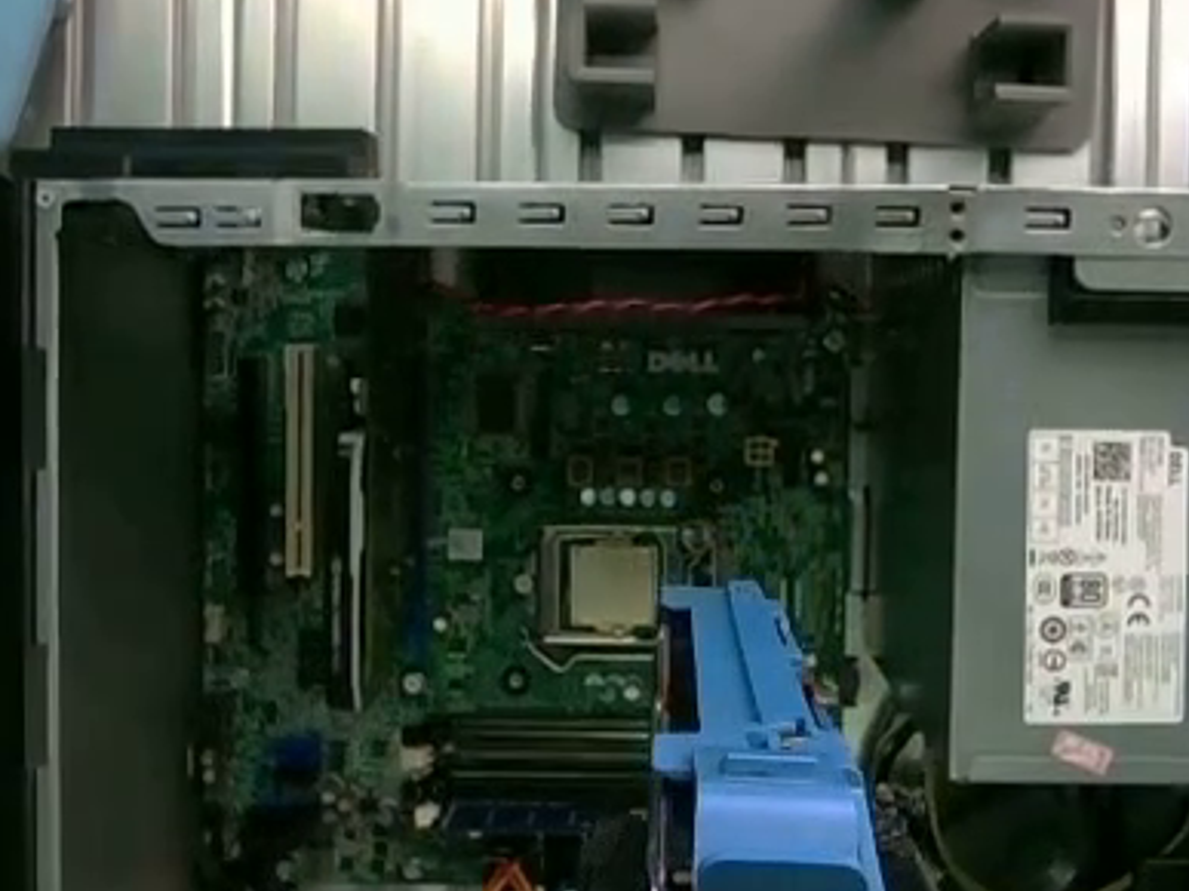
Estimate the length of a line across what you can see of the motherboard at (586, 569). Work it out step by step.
Physical size ≈ 24.3 cm
Edge pixels: (205, 567), (850, 571)
Size in pixels = √((850 − 205)² + (571 − 567)²) = 645 px
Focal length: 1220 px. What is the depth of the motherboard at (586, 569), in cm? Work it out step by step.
Depth = focal length × physical size ÷ size in pixels = 1220 × 24.3 ÷ 645 = 46.0 cm
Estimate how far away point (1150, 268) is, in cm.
30.4
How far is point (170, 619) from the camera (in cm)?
42.6
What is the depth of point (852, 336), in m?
0.461
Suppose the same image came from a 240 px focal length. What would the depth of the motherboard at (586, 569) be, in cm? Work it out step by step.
Depth = focal length × physical size ÷ size in pixels = 240 × 24.3 ÷ 645 = 9.0 cm
